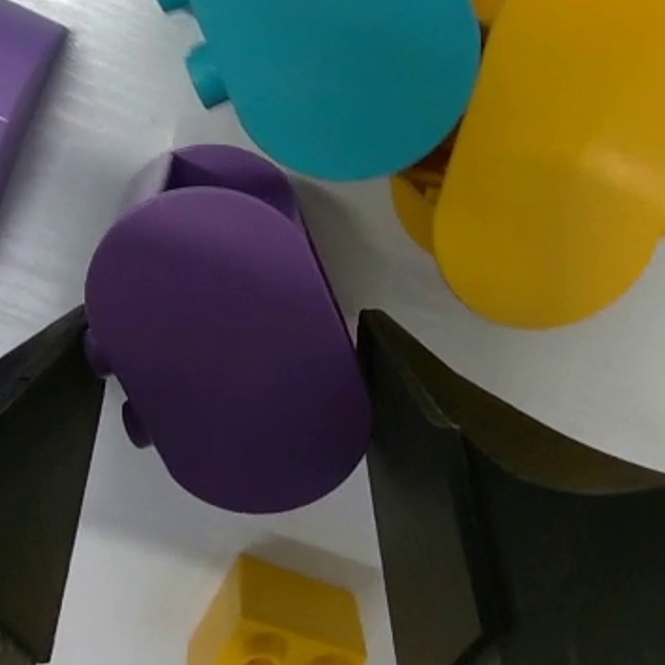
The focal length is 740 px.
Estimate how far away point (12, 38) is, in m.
0.124
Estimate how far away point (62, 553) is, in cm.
11.8
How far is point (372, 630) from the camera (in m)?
0.184
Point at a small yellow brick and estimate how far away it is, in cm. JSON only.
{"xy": [277, 628], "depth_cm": 15.9}
